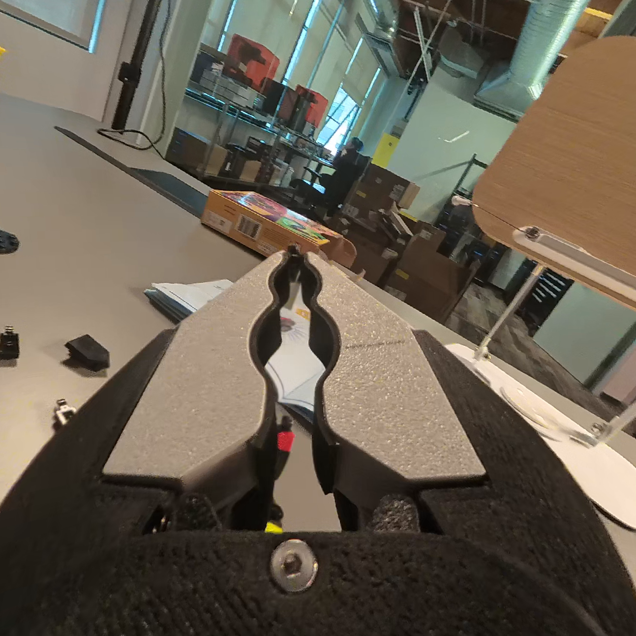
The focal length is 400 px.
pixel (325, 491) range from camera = 8.3 inches.
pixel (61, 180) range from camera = 16.0 inches.
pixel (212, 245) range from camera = 17.6 inches.
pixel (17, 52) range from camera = 92.6 inches.
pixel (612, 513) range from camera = 13.4 inches.
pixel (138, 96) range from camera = 116.9 inches.
